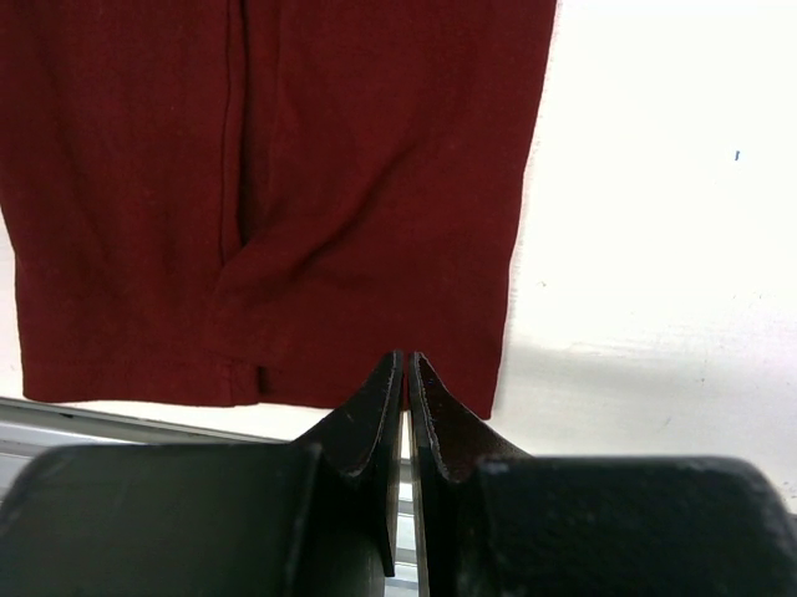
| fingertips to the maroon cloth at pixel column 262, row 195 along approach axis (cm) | 9 |
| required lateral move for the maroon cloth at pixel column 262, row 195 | left |
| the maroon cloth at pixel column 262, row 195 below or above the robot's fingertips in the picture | above |
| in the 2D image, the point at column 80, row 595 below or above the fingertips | below |
